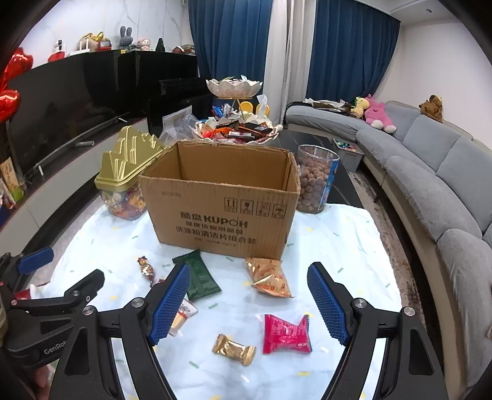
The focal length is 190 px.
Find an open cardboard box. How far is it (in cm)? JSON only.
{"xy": [224, 215], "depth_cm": 26.4}
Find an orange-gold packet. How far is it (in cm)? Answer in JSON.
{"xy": [271, 277], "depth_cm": 25.6}
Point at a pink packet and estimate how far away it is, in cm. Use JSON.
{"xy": [286, 335], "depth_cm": 20.1}
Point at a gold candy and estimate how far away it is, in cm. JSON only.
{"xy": [235, 349], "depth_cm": 19.9}
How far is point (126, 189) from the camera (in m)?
0.331
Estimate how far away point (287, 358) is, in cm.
19.6
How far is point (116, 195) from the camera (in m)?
0.334
